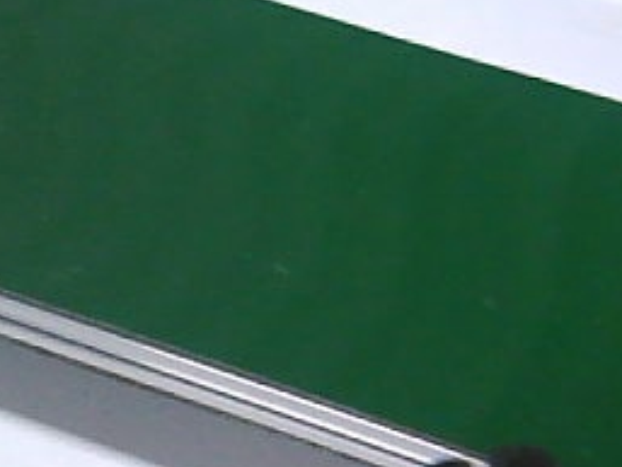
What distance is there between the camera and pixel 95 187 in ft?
1.249

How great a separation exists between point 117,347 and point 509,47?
0.255 metres

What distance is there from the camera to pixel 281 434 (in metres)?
0.340

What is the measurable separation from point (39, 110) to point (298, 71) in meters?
0.085

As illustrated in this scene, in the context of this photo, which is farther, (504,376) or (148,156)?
(148,156)

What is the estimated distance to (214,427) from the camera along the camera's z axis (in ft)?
1.331

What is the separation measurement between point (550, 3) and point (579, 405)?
272 millimetres

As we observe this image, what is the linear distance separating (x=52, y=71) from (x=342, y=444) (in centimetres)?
17.0

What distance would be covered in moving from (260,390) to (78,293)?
0.202 ft

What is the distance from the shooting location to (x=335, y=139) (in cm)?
39.0

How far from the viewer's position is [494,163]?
381mm

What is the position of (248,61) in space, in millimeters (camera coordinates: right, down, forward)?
(-21, -59, 416)

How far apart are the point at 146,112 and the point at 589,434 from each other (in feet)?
0.593

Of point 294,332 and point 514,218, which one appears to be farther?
point 514,218

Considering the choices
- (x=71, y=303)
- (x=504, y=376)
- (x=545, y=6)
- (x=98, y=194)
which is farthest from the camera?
(x=545, y=6)

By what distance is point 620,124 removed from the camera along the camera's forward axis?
0.389m

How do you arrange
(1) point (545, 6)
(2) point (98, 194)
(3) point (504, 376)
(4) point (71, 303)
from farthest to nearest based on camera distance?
(1) point (545, 6)
(2) point (98, 194)
(4) point (71, 303)
(3) point (504, 376)

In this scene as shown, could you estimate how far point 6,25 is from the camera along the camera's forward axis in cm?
43.2

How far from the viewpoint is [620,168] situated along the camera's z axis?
378mm

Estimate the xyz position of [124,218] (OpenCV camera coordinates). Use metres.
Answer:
(-0.055, -0.004, 0.372)

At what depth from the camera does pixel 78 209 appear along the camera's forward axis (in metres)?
0.375

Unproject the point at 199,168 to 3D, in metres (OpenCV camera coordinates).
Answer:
(-0.035, -0.021, 0.385)

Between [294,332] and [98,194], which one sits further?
[98,194]
